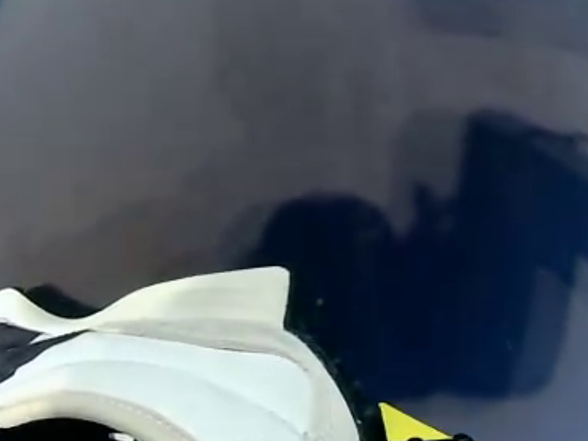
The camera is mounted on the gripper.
Looking at this photo, is point (322,0) or point (332,332) farther from where the picture was taken?

point (322,0)

What's the distance to point (571,420) from the camera position?

approximately 15.3 cm

Work out how far point (486,265) is from the camera's viewpoint.

approximately 17.0 cm

At what distance from the camera does point (468,393) appear?

approximately 15.9 cm

Distance between point (322,0) and point (436,286) please

approximately 19.6 cm

What is the distance between point (468,393) and point (332,332), measured point to point?

approximately 9.3 cm

Let me know whether point (436,286) is farther from the camera than 10 cm. Reply YES or NO.

YES

Straight-line distance, point (359,113) to point (571,420)?

approximately 26.6 cm

